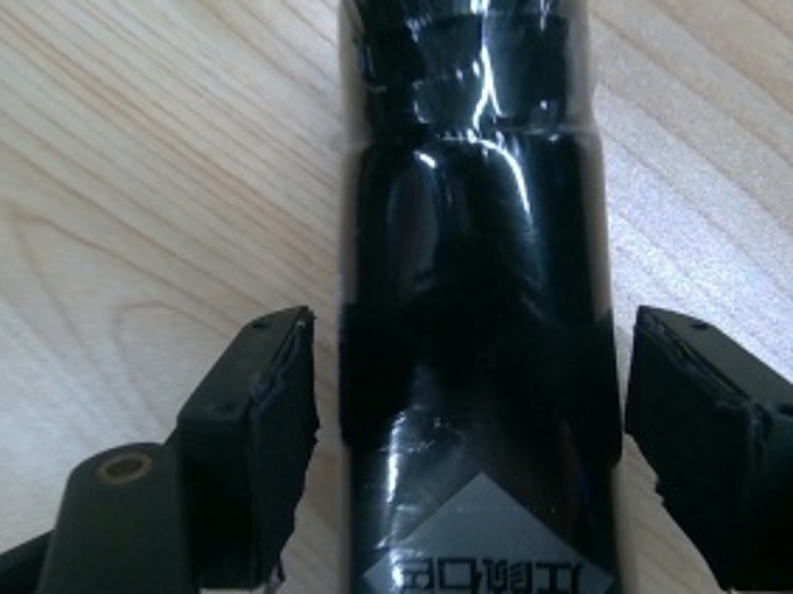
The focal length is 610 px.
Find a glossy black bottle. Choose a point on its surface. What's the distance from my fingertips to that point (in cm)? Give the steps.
Where the fingertips would meet: at (467, 351), depth ≈ 11.2 cm
Glossy black bottle: at (469, 261), depth ≈ 7.6 cm
Ahead = object depth - fingertip depth = 7.6 - 11.2 = -3.6 cm
Right of the fingertips ≈ -0.3 cm
Down from the fingertips ≈ -1.3 cm
Total distance = sqrt(ahead^2 + right^2 + down^2) = sqrt((-3.6)^2 + (-0.3)^2 + (-1.3)^2) = 3.8 cm
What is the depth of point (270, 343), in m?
0.08
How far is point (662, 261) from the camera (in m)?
0.12
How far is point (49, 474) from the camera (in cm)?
12.2
